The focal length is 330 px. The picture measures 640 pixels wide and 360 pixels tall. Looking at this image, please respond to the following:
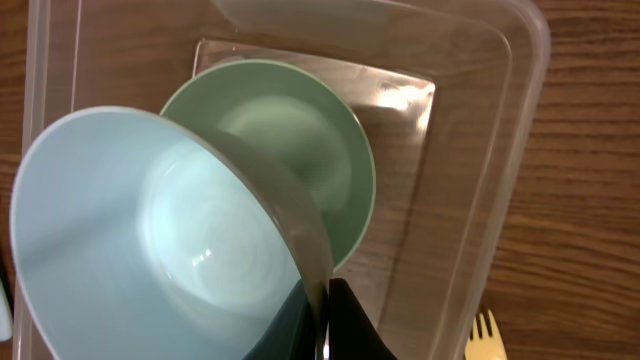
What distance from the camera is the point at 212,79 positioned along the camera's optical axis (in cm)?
15.4

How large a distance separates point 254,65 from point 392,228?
0.133 metres

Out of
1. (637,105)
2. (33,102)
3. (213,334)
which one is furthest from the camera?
(33,102)

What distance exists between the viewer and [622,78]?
18.3 cm

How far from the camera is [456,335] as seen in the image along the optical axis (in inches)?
8.62

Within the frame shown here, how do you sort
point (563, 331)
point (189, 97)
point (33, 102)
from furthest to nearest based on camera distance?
point (33, 102) → point (563, 331) → point (189, 97)

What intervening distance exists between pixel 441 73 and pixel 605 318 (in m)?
0.186

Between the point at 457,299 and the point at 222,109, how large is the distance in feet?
0.624

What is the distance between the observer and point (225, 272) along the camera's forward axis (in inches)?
5.33

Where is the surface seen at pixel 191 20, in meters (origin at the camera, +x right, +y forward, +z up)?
(-0.083, 0.213, 0.105)

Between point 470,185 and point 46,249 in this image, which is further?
point 470,185

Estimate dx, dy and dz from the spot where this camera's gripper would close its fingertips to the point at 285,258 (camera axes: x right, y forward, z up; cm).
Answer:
(-1.2, 3.2, 0.4)

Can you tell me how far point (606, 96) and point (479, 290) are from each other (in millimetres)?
138

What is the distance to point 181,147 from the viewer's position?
12.6 cm

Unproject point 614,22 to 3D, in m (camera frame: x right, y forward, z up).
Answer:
(0.166, 0.180, 0.087)

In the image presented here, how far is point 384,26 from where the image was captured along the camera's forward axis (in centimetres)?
19.7

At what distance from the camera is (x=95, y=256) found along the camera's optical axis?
126 millimetres

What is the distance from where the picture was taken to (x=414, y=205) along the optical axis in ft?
0.690

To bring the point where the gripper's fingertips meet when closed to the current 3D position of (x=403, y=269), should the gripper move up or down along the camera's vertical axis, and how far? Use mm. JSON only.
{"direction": "down", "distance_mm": 26}

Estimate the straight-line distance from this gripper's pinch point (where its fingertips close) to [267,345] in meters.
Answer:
0.038

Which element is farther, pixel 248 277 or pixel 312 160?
pixel 312 160

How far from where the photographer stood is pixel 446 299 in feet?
0.709

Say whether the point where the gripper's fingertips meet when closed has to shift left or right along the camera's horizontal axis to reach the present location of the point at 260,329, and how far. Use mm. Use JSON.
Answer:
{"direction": "left", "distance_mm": 23}

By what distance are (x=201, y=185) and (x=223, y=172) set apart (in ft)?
0.039

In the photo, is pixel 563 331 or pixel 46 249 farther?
pixel 563 331

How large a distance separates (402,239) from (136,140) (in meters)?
0.165

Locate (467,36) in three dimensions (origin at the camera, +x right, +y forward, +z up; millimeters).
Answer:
(89, 191, 85)
